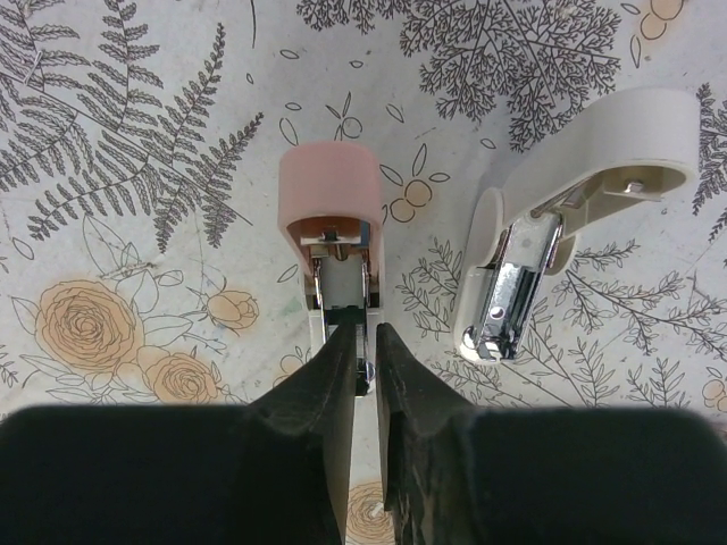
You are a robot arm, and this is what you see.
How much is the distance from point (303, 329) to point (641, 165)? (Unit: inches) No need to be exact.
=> about 5 inches
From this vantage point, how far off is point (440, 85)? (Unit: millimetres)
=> about 143 millimetres
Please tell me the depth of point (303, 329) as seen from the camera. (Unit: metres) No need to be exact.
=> about 0.17 metres
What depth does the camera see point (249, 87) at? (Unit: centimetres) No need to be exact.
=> about 14 centimetres
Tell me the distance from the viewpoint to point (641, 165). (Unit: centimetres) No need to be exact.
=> about 9 centimetres
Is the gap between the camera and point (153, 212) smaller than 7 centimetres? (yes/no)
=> no
